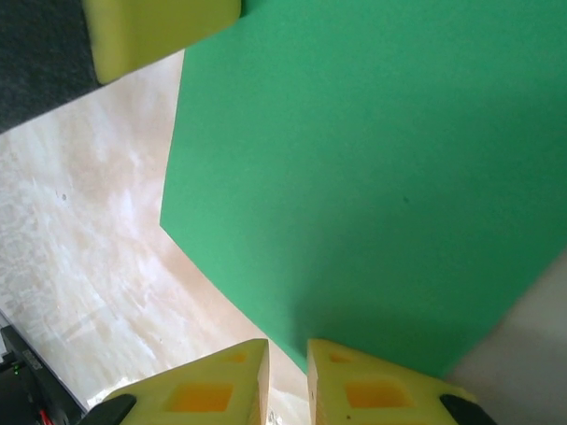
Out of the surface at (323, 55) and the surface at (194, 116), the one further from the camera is the surface at (194, 116).
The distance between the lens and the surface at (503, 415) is seven centimetres.
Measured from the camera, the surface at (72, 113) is sixteen centimetres away.
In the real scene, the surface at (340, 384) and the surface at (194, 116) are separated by eight centimetres, point to point.
